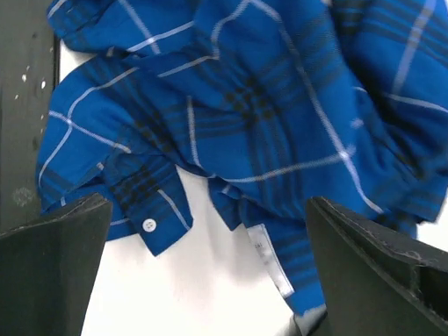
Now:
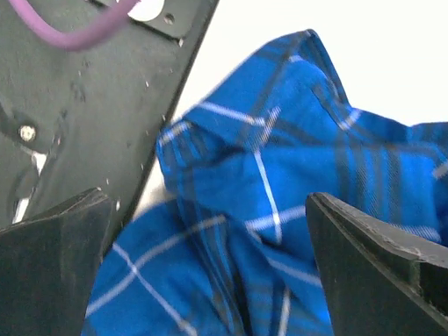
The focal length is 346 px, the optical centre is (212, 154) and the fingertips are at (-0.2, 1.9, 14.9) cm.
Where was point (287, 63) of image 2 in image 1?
out of view
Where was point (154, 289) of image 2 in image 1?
[86, 129]
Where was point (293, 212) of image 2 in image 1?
[162, 33]
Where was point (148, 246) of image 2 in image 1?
[72, 100]
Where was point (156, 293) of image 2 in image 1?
[89, 131]
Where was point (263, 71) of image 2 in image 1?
out of view
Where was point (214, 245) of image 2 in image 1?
[126, 89]
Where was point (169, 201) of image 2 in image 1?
[79, 66]
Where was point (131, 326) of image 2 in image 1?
[79, 160]
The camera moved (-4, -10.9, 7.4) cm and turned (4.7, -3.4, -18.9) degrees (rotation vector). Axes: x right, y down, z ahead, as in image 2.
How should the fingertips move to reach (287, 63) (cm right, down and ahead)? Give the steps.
Same point in image 1: out of view, so can't triangulate
Depth ≈ 21.2 cm
Right of the camera = (x − centre x) × depth ÷ focal length = (287 − 212) × 21.2 ÷ 346 = 4.6 cm
Down from the camera = (y − centre y) × depth ÷ focal length = (63 − 154) × 21.2 ÷ 346 = -5.6 cm
Offset = (right, down, depth) − fingertips = (4.6, -5.6, 21.2) − (-0.2, 1.9, 14.9) = (4.8, -7.5, 6.3) cm
Between the fingers? no
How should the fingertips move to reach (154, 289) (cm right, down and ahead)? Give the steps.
Same point in image 1: (86, 129)
Lens distortion: small
Without the rotation = (86, 129) rotated by (-4.7, 3.4, 18.9) degrees = (119, 122)
Parallax in y = 122 − 289 = -167 px
Pixels from centre = 122 − 154 = -32 px
Depth = (focal length × move down − pixels from centre × move ahead) ÷ parallax = (346 × (-10.9) − (-32) × 7.4) ÷ (-167) = (-3771.4 − (-236.8)) ÷ (-167) = -3534.6 ÷ (-167) = 21.2 cm
Right of the camera = (x − centre x) × depth ÷ focal length = (154 − 212) × 21.2 ÷ 346 = -3.6 cm
Down from the camera = (y − centre y) × depth ÷ focal length = (289 − 154) × 21.2 ÷ 346 = 8.3 cm
Offset = (right, down, depth) − fingertips = (-3.6, 8.3, 21.2) − (-0.2, 1.9, 14.9) = (-3.4, 6.4, 6.3) cm
Between the fingers? no
